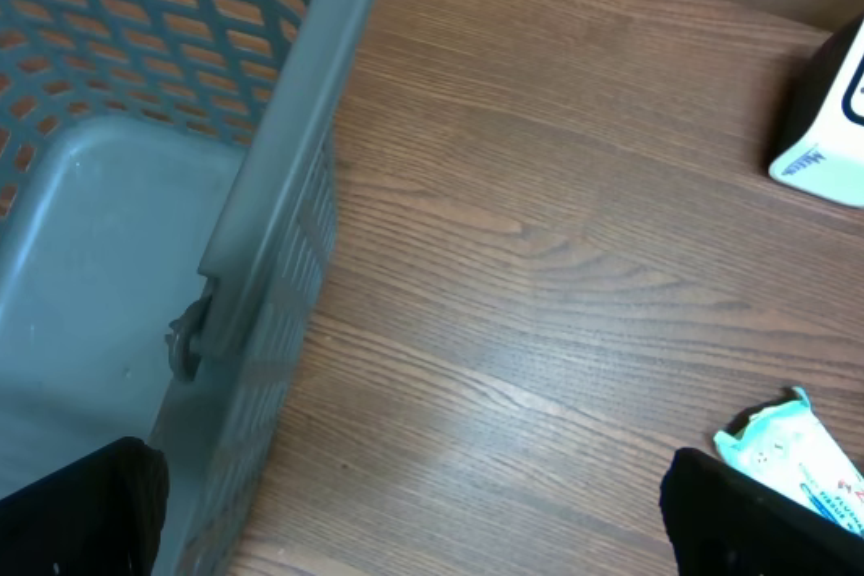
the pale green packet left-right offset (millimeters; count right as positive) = 266
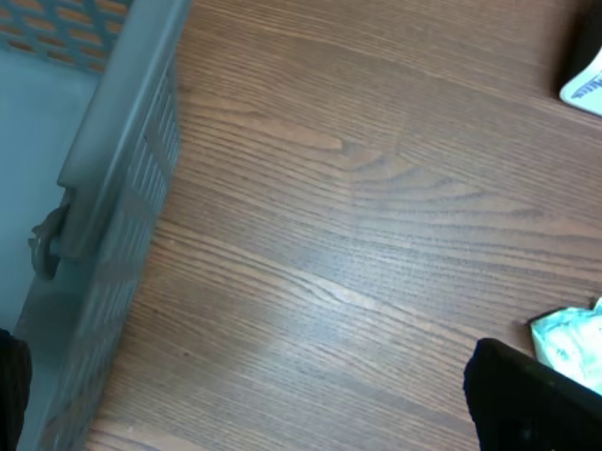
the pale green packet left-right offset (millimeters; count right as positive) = 269
